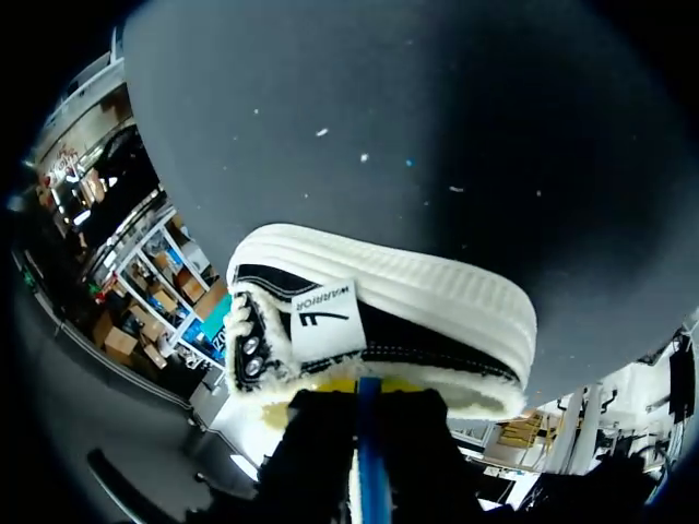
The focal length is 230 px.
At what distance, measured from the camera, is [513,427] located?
1818 millimetres

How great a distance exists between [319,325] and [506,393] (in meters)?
0.091

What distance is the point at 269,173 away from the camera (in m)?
0.117

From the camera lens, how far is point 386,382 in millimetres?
89

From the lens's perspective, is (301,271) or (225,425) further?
(225,425)

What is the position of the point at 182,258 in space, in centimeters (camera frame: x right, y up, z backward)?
(-204.3, 23.8, -198.3)

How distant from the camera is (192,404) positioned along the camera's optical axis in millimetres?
3310

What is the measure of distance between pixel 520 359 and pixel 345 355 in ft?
0.250

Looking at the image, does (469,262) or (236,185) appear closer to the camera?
(469,262)

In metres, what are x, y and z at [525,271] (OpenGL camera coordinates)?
(0.067, 0.003, -0.078)

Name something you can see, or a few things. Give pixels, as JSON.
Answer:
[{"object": "shoe", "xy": [383, 310]}]

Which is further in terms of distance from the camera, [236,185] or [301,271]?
[236,185]

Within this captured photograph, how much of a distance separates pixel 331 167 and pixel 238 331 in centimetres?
11.5

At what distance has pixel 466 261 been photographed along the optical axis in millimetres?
93

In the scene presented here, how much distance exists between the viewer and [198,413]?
3.198 metres

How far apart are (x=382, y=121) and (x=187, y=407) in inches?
221.68

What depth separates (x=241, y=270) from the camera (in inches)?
6.30

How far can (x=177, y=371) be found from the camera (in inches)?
119.05
